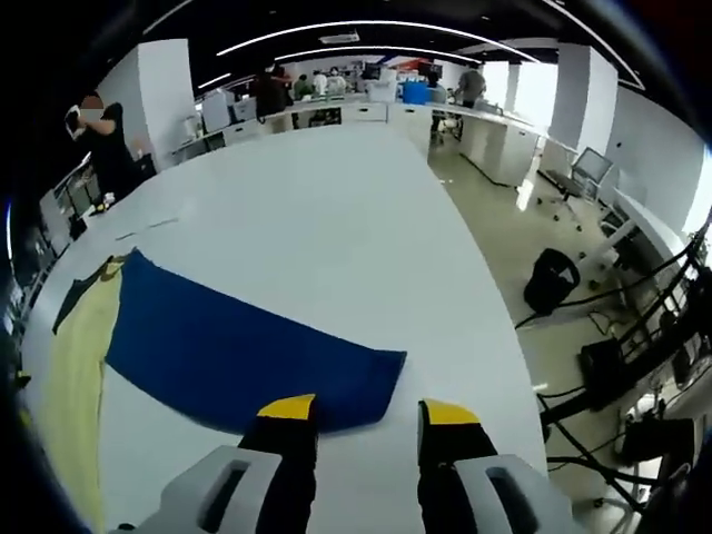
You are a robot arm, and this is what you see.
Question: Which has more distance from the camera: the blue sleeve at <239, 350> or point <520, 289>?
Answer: point <520, 289>

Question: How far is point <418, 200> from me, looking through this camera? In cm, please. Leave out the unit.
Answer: 28.1

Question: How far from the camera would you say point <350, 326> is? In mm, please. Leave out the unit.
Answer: 164

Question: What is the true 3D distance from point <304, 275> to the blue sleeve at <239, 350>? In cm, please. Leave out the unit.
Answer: 8.5

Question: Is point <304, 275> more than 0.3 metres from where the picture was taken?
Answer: No

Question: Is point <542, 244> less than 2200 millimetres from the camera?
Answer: Yes

